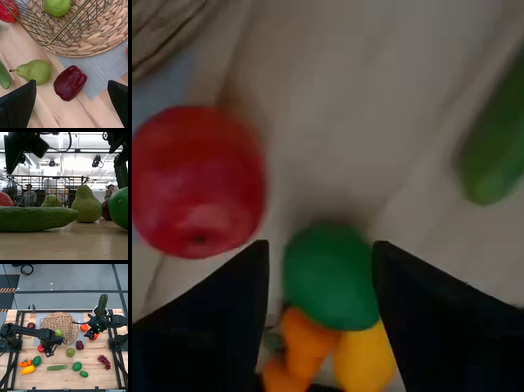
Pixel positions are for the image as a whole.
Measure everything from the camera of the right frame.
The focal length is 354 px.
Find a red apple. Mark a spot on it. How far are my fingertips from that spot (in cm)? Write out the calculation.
Where the fingertips would meet: at (326, 261), depth ~ 11.0 cm
Red apple: at (194, 179), depth ~ 16.3 cm
Ahead = object depth - fingertip depth = 16.3 - 11.0 = 5.3 cm
Right of the fingertips ~ -5.6 cm
Down from the fingertips ~ -2.8 cm
Straight-line distance = sqrt(ahead**2 + right**2 + down**2) = sqrt(5.3**2 + (-5.6)**2 + (-2.8)**2) = 8.2 cm
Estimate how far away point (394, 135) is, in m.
0.23
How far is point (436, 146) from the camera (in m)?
0.24
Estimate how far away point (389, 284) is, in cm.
9.3
